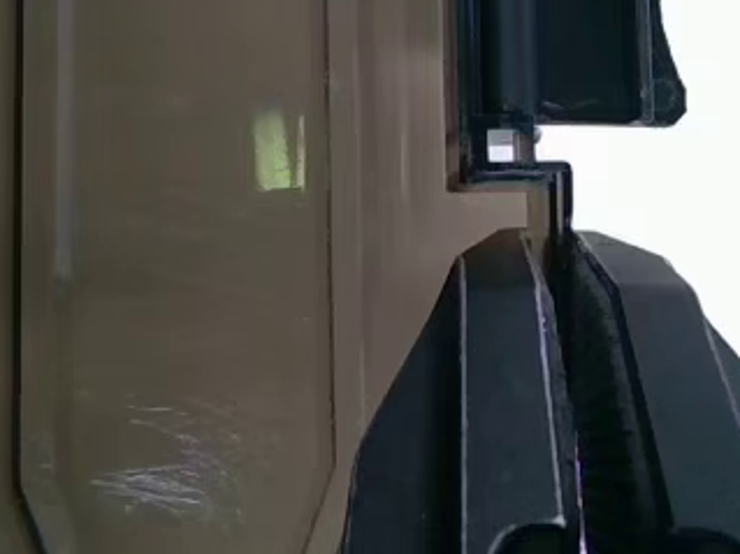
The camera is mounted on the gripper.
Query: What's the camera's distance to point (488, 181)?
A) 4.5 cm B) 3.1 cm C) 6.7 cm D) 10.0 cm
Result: D
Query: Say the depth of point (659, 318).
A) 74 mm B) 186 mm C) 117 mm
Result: A
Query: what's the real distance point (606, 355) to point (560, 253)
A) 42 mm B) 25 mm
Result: B
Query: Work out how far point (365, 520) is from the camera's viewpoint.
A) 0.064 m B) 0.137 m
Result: A
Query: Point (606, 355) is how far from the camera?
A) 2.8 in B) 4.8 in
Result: A
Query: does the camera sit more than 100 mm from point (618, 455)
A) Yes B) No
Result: B
